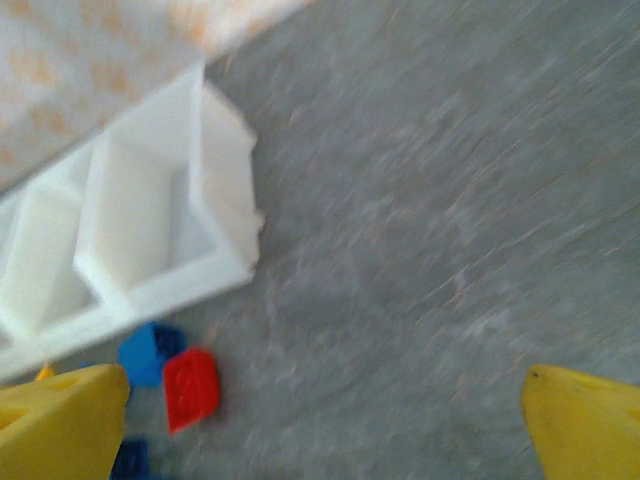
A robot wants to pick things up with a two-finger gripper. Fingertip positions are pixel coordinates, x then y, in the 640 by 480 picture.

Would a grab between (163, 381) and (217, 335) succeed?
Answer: No

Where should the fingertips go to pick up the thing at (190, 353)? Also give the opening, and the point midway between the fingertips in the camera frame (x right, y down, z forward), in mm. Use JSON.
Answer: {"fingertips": [[175, 438], [235, 391]], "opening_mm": 61, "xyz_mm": [-84, 127, 275]}

